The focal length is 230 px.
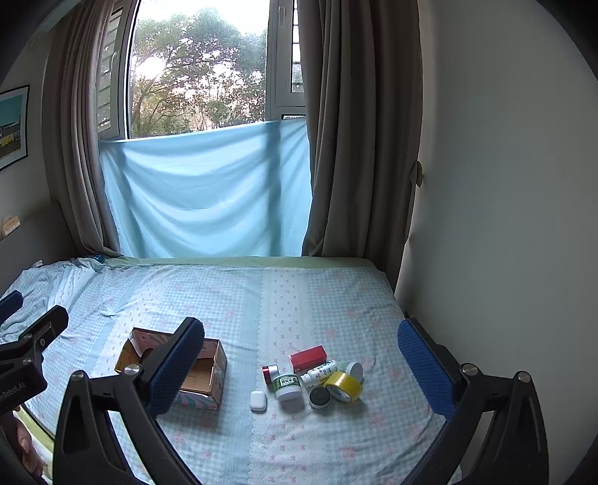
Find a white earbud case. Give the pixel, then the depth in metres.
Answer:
(258, 401), 0.495 metres

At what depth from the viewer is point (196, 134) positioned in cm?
92.9

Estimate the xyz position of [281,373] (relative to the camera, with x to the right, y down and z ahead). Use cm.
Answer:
(-4.9, 33.0, 58.0)

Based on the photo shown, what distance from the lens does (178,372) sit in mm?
80

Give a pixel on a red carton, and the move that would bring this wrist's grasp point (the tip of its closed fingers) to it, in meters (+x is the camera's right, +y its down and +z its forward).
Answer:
(307, 357), offset (0.023, 0.244, 0.457)

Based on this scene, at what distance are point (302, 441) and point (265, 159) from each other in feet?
3.614

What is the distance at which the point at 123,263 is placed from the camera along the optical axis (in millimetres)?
975

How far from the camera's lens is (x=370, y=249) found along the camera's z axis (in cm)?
107.9

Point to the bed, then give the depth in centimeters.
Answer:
[299,299], 82.8 centimeters

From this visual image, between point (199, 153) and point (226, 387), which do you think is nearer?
point (226, 387)

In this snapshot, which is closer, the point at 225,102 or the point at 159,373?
the point at 159,373

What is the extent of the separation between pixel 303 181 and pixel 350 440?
3.479 ft

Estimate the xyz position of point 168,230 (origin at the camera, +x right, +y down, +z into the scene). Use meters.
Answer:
(-0.761, -0.146, 1.181)

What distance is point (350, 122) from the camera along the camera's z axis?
0.732 m

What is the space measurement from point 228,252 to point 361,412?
1.068 m

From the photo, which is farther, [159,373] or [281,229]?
[281,229]

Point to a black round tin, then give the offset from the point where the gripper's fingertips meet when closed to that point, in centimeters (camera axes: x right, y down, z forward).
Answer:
[318, 397], offset (4.8, 31.1, 35.2)

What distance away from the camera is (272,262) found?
1.006 m

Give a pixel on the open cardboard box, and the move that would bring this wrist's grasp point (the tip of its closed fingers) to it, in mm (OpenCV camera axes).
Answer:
(217, 368), offset (-207, 247, 373)

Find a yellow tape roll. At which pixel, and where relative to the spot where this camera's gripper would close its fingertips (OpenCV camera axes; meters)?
(343, 386), offset (0.101, 0.266, 0.332)

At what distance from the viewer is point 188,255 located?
1.272m

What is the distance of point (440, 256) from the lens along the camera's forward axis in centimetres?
74.1

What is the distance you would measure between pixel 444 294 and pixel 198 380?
2.829 feet
